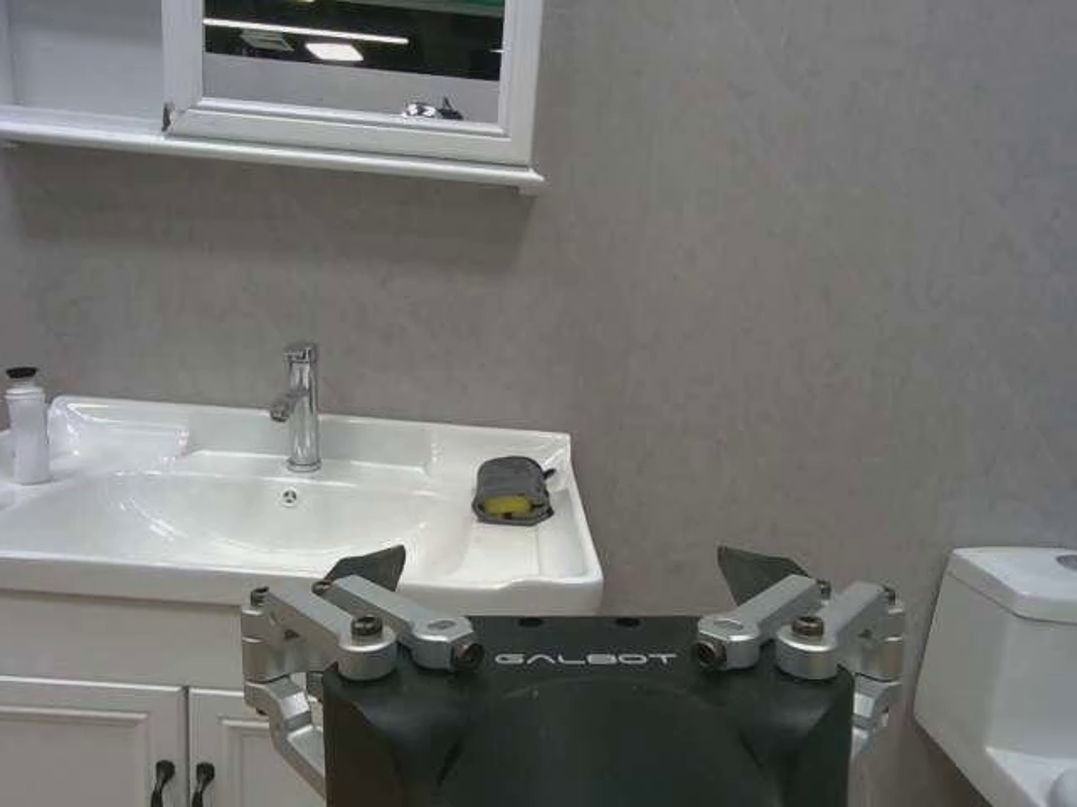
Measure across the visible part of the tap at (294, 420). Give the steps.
Physical span: about 19.2 cm
Opposite edges: (292, 345), (296, 471)
Apparent span = sqrt((296 - 292)^2 + (471 - 345)^2) = 126 px
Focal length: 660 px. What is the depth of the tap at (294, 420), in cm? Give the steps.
Depth = focal length * physical span / apparent span = 660 * 19.2 / 126 = 100.6 cm
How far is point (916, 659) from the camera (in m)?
1.130
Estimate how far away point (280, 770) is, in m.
0.648
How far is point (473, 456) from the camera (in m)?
1.024
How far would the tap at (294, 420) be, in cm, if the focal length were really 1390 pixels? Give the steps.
Depth = focal length * physical span / apparent span = 1390 * 19.2 / 126 = 211.8 cm
